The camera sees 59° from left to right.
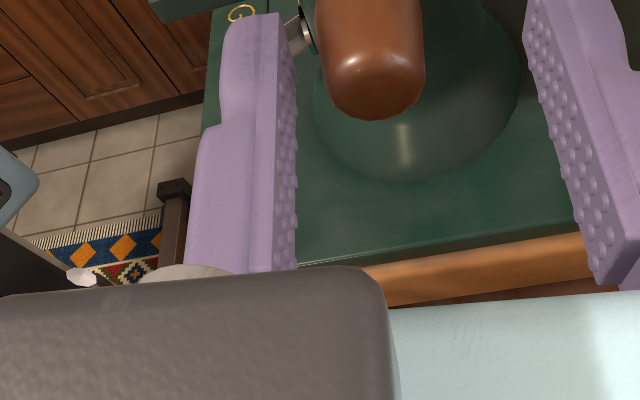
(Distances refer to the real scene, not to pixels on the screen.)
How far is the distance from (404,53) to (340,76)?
1.2cm

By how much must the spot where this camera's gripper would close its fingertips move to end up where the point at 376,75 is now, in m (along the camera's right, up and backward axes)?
(0.016, -0.010, 0.016)

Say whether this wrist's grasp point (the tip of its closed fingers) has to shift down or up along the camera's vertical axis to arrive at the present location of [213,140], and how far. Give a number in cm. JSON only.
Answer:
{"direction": "down", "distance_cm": 2.2}

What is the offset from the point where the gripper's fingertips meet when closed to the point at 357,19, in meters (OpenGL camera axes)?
(0.012, 0.000, 0.013)

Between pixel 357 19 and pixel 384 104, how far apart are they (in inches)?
0.63

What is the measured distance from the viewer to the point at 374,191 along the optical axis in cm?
23.5

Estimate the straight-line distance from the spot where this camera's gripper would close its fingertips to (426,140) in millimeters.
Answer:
119

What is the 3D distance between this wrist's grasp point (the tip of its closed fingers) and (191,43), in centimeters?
123.8

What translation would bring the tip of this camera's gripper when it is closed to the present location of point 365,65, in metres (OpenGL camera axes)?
(0.014, -0.009, 0.017)

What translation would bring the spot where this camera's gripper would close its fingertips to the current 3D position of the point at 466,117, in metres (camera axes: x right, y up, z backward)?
(0.063, 0.000, -0.108)

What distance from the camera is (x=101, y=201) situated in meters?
1.45

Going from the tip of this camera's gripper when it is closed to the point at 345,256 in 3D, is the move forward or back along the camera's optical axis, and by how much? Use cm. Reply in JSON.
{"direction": "forward", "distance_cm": 11.0}

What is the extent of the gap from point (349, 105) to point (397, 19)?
17 millimetres

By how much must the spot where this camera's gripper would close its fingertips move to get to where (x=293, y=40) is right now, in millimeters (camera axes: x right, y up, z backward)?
(-5, 33, -115)

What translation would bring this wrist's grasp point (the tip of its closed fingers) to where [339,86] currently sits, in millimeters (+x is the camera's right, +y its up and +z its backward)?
(9, -12, 13)

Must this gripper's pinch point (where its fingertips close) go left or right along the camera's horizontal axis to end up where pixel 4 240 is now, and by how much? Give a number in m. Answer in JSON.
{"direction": "left", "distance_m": 0.378}

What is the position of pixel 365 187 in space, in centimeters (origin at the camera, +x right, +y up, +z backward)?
(1.9, 0.5, -23.7)

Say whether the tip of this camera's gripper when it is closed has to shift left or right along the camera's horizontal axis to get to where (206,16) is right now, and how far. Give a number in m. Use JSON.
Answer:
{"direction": "left", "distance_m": 0.238}

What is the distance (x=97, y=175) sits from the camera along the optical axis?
1.50 m

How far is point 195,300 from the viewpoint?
0.04 meters
